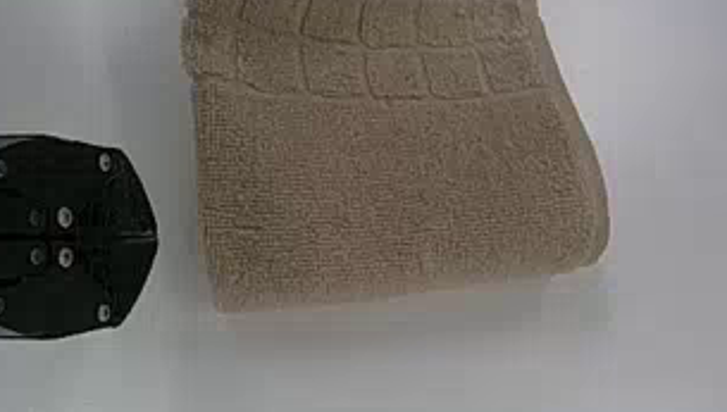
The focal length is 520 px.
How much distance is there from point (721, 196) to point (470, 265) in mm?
172

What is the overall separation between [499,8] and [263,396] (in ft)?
0.74

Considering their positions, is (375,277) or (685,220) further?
(685,220)

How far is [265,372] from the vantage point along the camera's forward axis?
0.741 feet

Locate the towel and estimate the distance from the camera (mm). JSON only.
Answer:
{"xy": [389, 189], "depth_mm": 233}

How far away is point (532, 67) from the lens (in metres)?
0.27

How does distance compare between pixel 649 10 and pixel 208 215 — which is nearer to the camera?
pixel 208 215

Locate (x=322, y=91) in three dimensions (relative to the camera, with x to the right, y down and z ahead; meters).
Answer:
(-0.019, -0.053, 0.242)

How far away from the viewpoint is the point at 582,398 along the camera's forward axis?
0.805 feet

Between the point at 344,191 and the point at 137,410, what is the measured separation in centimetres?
13.1

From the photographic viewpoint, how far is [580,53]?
0.32m

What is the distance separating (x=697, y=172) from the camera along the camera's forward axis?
0.30 metres

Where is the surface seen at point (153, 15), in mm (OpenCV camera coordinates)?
(-114, -103, 277)

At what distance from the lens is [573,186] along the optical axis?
0.24m

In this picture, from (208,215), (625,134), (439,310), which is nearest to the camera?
(208,215)

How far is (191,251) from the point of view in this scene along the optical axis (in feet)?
0.79

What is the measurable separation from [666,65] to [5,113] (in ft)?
1.22

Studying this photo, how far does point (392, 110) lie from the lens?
0.25 meters
